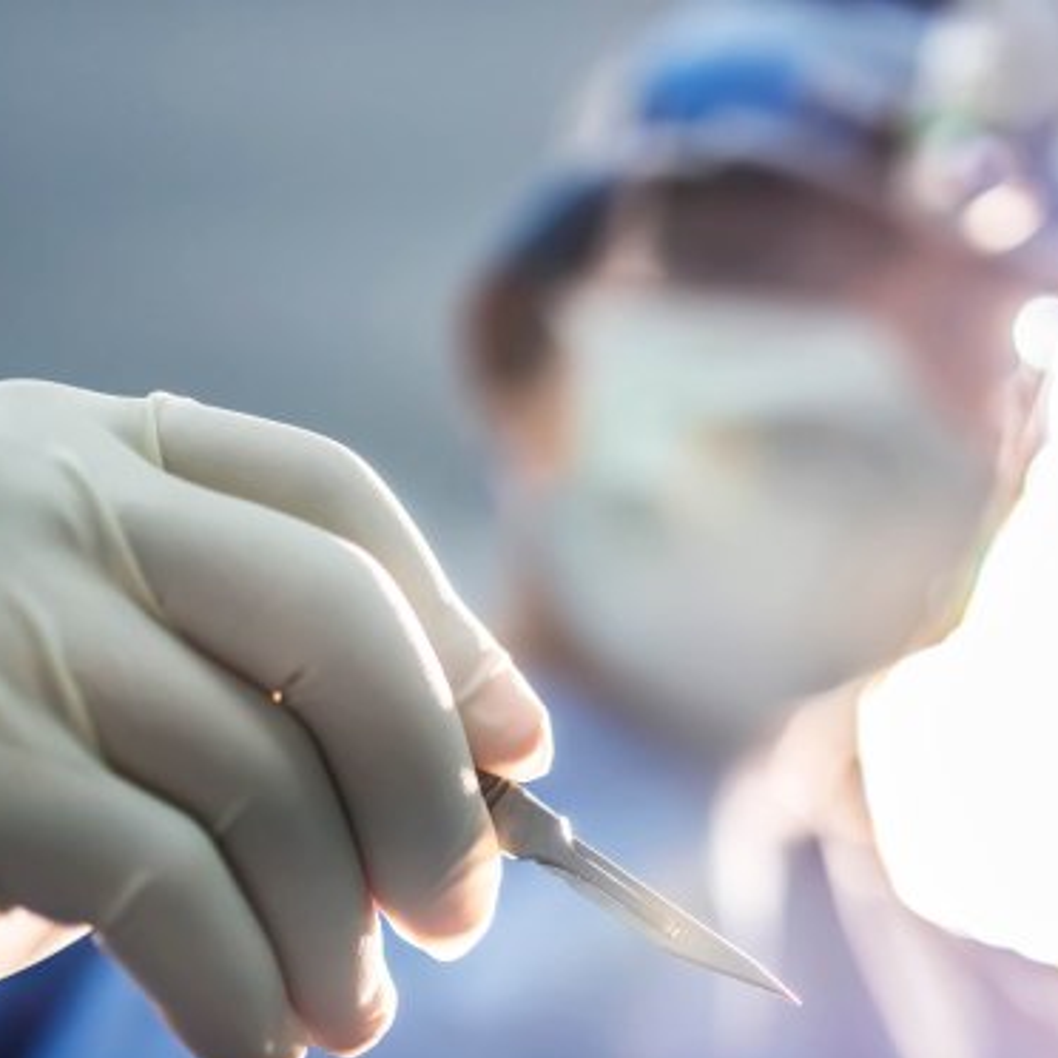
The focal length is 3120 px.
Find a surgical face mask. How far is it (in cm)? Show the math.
Position in the image: (746, 504)
Endpoints: (541, 573), (962, 436)
Size in the image = √((962 − 541)² + (573 − 436)²) = 443 px
Actual size ≈ 16.7 cm
Depth = focal length × actual size ÷ size in the image = 3120 × 16.7 ÷ 443 = 117.6 cm
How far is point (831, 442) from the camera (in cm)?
118.2
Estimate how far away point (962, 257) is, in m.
1.158
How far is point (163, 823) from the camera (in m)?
0.783
